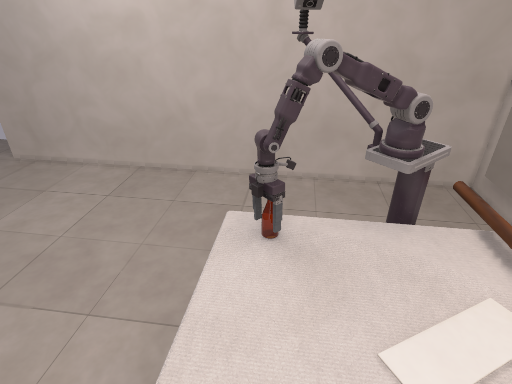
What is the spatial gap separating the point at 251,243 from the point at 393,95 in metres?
0.572

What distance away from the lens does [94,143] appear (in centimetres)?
324.5

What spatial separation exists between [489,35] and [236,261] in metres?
2.708

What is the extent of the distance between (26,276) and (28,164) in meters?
1.975

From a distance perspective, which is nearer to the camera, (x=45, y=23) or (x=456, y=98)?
(x=456, y=98)

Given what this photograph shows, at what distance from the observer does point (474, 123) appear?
2.651 m

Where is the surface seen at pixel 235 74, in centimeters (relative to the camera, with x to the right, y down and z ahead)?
(-17.9, -102.8, 273.0)

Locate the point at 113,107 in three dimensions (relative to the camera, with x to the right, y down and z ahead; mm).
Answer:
(-1384, -821, 3030)

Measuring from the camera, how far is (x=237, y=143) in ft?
9.936

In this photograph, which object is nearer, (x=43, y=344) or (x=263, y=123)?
(x=43, y=344)

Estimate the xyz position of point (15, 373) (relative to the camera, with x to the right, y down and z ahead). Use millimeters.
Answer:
(-1032, 779, 1339)

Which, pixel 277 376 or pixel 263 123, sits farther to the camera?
pixel 263 123

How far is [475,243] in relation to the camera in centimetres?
95.5

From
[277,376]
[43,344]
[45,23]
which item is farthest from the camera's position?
[45,23]

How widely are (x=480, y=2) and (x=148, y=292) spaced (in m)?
2.999

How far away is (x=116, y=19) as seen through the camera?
265.3 centimetres

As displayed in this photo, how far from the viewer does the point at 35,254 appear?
2.029 m

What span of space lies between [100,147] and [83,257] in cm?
161.8

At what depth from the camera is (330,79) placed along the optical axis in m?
2.644

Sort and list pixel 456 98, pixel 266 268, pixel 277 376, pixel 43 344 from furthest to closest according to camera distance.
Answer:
pixel 456 98 → pixel 43 344 → pixel 266 268 → pixel 277 376

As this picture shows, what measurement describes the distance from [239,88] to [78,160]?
195.5 centimetres

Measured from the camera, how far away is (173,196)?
8.932 feet

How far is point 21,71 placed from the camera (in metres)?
2.986
